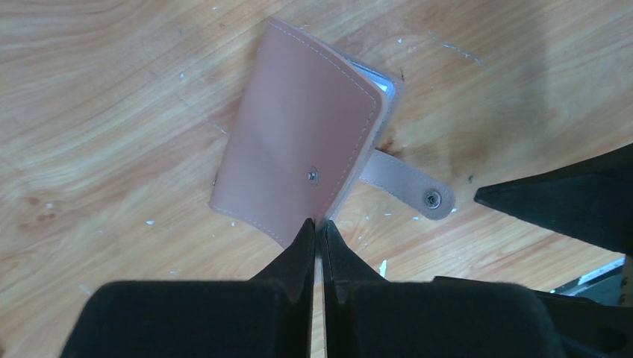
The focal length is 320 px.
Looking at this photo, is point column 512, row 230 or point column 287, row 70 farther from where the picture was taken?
point column 512, row 230
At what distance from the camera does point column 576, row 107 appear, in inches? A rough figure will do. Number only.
8
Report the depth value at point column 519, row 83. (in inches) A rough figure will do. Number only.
7
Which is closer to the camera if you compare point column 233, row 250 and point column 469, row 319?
point column 469, row 319
